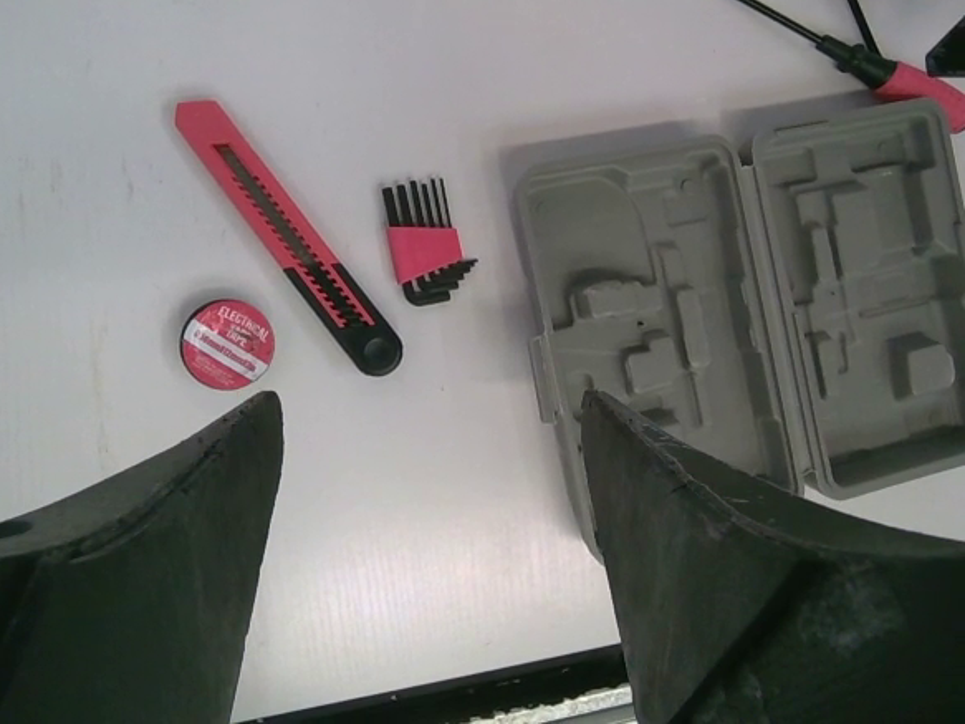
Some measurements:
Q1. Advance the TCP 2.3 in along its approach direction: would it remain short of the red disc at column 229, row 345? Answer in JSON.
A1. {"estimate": true}

